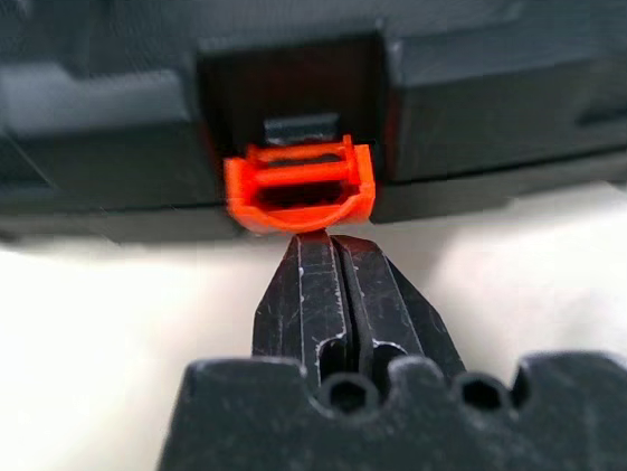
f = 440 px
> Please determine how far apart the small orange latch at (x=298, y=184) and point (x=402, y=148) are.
0.02 metres
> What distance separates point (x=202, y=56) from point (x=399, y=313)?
0.05 metres
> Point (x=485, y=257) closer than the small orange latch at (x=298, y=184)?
no
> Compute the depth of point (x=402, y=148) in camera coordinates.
0.08 metres
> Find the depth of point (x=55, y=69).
0.07 metres
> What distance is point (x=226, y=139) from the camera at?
0.08 metres
